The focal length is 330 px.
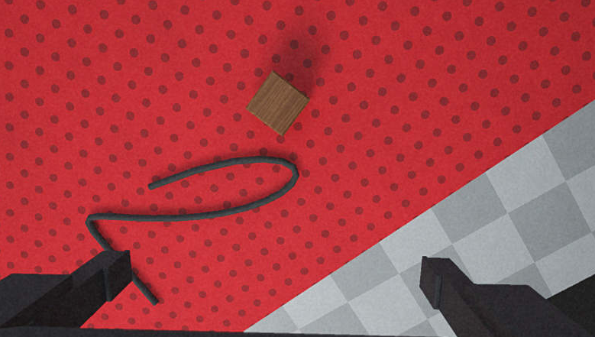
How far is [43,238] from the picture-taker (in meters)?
0.275

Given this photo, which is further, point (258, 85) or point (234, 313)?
point (234, 313)

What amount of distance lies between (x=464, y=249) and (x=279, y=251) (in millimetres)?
152

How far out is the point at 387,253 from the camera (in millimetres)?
271

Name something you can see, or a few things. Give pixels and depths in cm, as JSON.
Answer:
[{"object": "block", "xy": [277, 103], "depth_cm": 22.0}]

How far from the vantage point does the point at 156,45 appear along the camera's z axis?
24.6 centimetres

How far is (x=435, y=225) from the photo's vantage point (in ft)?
0.871

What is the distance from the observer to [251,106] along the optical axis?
22.1cm

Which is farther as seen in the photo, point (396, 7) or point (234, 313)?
point (234, 313)

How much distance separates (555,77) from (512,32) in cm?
4.8

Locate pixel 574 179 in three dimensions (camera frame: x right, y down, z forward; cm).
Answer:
(21.7, 0.9, 25.6)

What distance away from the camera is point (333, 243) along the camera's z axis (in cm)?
27.0

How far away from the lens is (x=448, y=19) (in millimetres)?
238

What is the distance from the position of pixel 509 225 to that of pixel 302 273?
0.172 metres

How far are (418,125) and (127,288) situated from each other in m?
0.276

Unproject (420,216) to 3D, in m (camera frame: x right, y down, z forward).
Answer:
(0.099, 0.039, 0.264)

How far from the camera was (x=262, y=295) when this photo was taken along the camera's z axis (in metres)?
0.279

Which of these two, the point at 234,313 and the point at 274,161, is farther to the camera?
the point at 234,313
